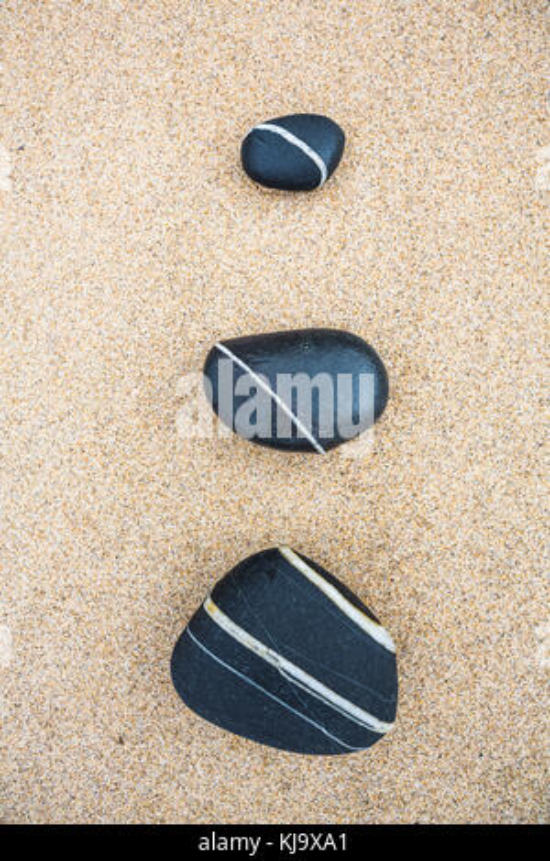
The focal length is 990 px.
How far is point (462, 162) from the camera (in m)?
0.332
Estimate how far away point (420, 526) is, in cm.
32.7
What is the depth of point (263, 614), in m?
0.310
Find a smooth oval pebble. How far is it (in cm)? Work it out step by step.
Location: (288, 658)
Opposite edges: (195, 614), (395, 711)
Span in pixels = √((395 − 195)² + (711 − 614)²) = 222 px
Actual span ≈ 7.0 cm
Depth = focal length × actual span / span in pixels = 990 × 7.0 / 222 = 31.2 cm
